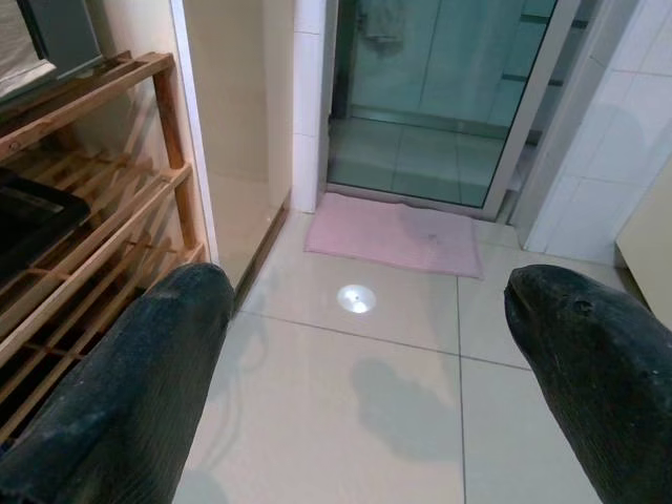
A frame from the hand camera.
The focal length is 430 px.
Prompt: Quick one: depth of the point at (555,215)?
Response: 116.7 cm

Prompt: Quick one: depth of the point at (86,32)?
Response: 49.6 cm

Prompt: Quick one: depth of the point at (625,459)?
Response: 6.5 cm

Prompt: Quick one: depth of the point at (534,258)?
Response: 124.2 cm

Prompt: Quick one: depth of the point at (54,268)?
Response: 52.0 cm

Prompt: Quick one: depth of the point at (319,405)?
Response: 86.7 cm

